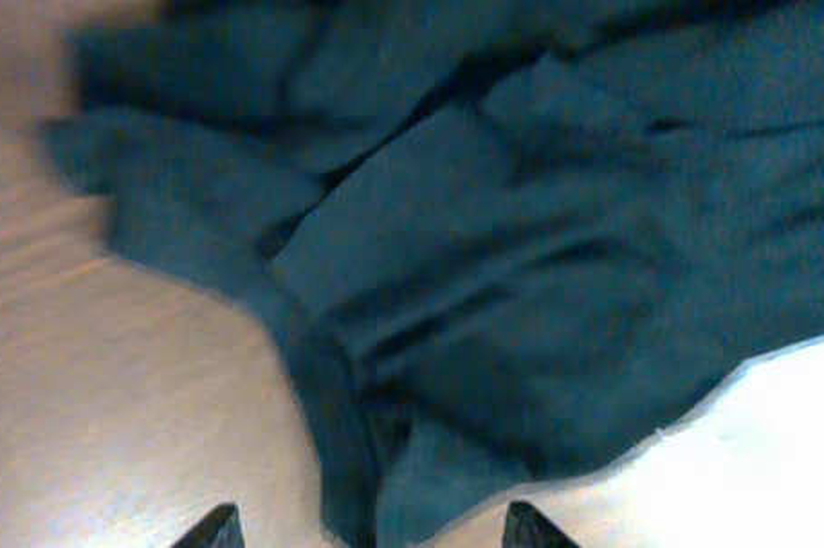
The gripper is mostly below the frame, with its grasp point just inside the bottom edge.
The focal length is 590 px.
> How much approach distance remains between the fingertips and the dark fabric at column 531, row 200?
[a] 21 cm
[b] 8 cm
[c] 13 cm
[c] 13 cm
> Distance and direction, both horizontal and vertical, from the gripper's aim to the dark fabric at column 531, row 200?
[a] 5 cm right / 2 cm down
[b] 5 cm left / 2 cm down
[c] 5 cm left / 2 cm up
[d] 5 cm right / 2 cm up
[d] 5 cm right / 2 cm up
